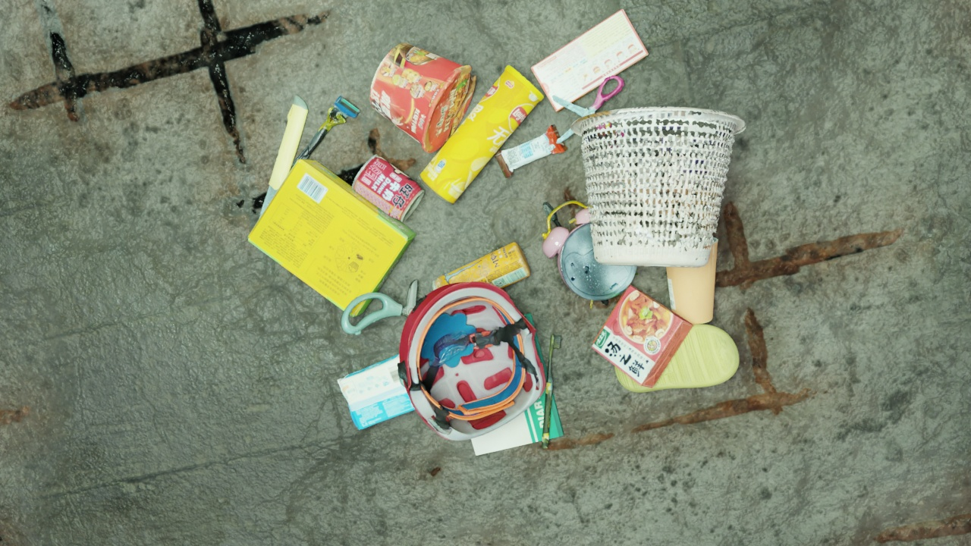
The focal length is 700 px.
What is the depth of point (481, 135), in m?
1.006
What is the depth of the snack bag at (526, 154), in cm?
105.8
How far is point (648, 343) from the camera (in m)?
1.015
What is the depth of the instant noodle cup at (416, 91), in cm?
101.6
